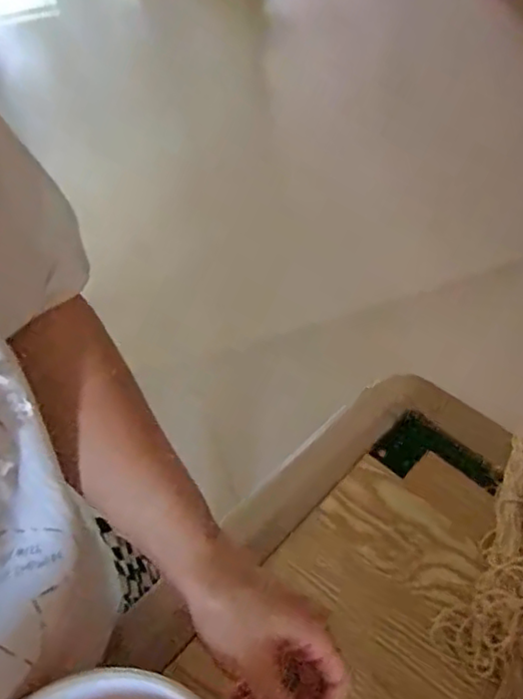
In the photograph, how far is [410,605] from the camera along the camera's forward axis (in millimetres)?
518

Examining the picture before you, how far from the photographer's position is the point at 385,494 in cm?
57.7

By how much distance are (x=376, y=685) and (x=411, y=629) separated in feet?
0.173

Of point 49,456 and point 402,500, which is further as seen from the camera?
point 402,500

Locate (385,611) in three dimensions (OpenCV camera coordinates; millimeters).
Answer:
(104, 219, 521)

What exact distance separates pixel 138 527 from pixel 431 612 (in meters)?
0.278

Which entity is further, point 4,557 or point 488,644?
point 488,644

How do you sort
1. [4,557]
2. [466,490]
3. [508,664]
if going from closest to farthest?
[4,557]
[508,664]
[466,490]

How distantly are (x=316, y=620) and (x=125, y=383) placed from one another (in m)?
0.181

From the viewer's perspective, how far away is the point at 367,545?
1.806 ft

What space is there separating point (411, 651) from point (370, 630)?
0.121ft

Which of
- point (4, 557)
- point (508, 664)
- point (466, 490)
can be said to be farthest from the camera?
point (466, 490)

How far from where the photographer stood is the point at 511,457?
0.595m

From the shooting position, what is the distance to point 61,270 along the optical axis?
0.417 meters

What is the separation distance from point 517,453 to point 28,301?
0.447 m

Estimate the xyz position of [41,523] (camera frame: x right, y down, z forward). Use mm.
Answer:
(-118, 96, 359)

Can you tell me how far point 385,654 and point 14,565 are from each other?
1.004 ft

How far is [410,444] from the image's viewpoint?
630mm

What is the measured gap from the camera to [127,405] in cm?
40.2

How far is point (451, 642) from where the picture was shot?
19.45 inches

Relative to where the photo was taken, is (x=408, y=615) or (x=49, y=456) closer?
(x=49, y=456)

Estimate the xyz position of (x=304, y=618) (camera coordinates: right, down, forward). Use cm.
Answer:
(2.4, 15.2, 35.5)

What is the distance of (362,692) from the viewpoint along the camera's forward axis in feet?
1.596
